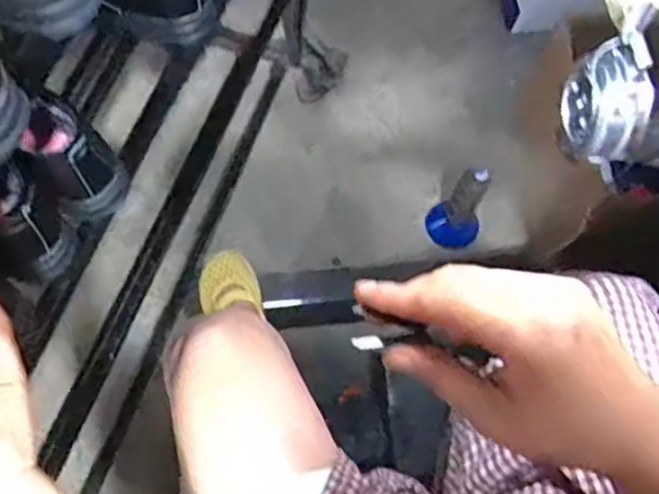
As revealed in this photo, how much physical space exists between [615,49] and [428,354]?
0.161 m

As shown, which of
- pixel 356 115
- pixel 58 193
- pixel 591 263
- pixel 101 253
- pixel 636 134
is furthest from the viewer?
pixel 356 115

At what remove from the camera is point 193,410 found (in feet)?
1.886

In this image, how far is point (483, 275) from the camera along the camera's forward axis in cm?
31.2

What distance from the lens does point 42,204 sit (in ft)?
2.195

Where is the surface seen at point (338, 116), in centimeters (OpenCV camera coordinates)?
(1.0, -26.9, 144.4)

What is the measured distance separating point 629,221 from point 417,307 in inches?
21.74

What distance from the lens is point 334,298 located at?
44.08 inches

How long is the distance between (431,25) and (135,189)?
0.745 meters

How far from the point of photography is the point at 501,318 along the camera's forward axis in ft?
0.934

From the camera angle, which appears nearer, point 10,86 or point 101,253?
point 10,86

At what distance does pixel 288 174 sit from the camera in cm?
136.4

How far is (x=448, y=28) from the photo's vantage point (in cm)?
152.6

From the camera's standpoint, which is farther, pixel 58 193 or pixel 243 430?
pixel 58 193

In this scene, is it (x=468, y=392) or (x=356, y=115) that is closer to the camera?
(x=468, y=392)

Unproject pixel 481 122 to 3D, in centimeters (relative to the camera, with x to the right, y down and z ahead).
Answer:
(32.3, -26.6, 154.4)

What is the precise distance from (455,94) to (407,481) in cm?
113.0

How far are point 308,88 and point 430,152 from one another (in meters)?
0.395

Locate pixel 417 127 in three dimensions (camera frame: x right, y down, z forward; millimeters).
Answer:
(205, -287, 1705)

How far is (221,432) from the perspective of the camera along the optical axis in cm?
56.6

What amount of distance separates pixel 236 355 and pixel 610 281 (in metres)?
0.354

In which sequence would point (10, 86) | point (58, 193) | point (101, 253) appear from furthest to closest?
point (101, 253) → point (58, 193) → point (10, 86)

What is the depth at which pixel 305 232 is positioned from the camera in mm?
1368
